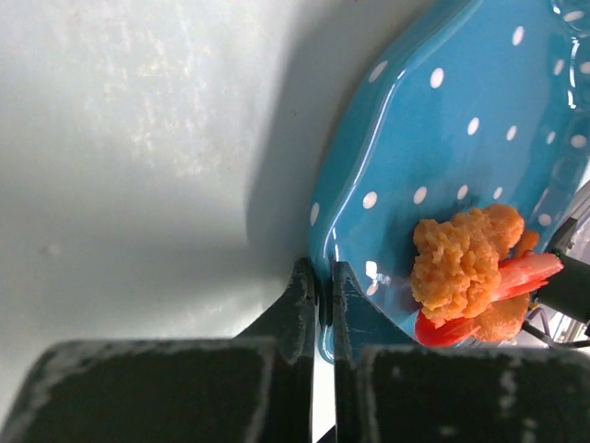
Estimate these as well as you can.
Input: Let me know the depth of the surface at (311, 277). [m]
Output: 0.126 m.
Input: How far would I have to move to get from the surface at (430, 66) to the plate near (454, 138) in a straight line? [m]
Output: 0.041 m.
Input: quick check: the surface at (234, 245) or the plate near (454, 138) closer to cam?
Output: The surface at (234, 245).
Input: Compare the surface at (474, 304) with the surface at (430, 66): which one is closer to the camera?
Output: The surface at (430, 66).
Input: How much distance separates the camera from the surface at (197, 293)? [m]
Output: 0.125 m.
Input: I want to know how far the surface at (223, 220) is from the camera. [m]
Output: 0.122 m.
Input: I want to know how far the surface at (197, 293) is from the surface at (474, 304). [m]
Output: 0.112 m.
